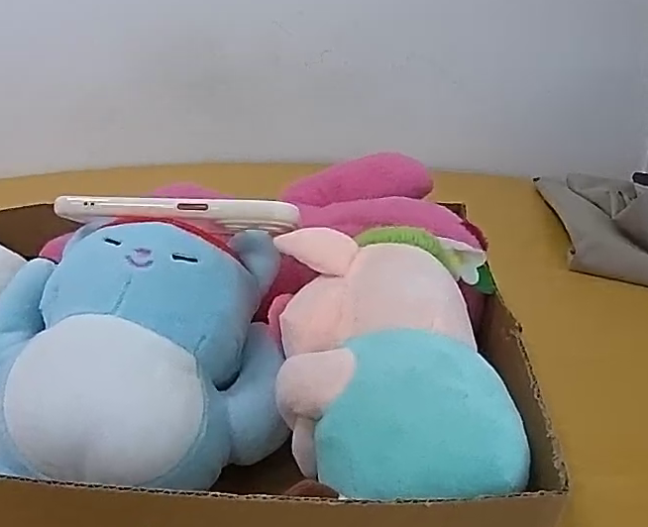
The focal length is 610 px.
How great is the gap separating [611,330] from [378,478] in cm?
37.6

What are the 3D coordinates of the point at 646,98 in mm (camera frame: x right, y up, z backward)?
(539, 310, -916)

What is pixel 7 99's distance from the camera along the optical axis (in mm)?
950

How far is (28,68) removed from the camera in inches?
36.60

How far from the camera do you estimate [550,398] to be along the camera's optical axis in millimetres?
406

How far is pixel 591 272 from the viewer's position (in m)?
0.621

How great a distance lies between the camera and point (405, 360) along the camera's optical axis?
0.818ft

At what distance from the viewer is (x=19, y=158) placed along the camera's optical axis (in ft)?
3.268

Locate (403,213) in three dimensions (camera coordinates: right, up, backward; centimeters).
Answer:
(5.0, 3.3, -38.7)

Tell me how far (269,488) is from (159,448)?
0.084 m

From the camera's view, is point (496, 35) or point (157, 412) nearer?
point (157, 412)

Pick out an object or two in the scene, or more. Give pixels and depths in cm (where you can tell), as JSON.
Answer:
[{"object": "pink-and-teal plush", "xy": [400, 403], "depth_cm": 23.3}, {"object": "magenta plush", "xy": [371, 185]}, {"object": "blue plush", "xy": [133, 373], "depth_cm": 25.9}, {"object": "white phone", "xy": [177, 212], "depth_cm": 32.4}]

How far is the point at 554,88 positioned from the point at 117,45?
0.703 metres

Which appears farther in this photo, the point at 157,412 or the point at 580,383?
the point at 580,383

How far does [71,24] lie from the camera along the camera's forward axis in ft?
2.953

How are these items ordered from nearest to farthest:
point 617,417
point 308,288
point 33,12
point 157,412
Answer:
point 157,412, point 308,288, point 617,417, point 33,12

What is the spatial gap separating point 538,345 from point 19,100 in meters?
0.926

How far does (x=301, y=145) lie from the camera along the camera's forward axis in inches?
38.80
